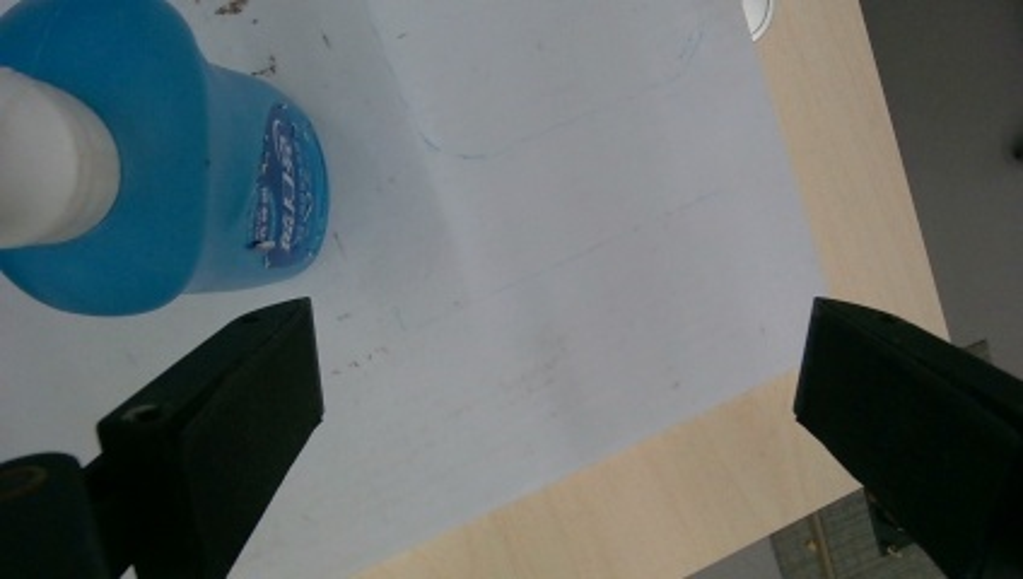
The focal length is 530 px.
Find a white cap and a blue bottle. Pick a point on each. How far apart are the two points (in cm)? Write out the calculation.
White cap: pixel (59, 150), depth ≈ 9.5 cm
Blue bottle: pixel (211, 220), depth ≈ 13.4 cm
Gap across the image ≈ 0.9 cm
Depth gap = 13.4 - 9.5 = 3.9 cm
Total distance = √(gap across the image² + depth gap²) = √(0.9² + 3.9²) = 4.0 cm
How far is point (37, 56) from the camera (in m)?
0.109
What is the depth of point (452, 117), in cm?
28.7
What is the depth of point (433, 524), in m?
0.312
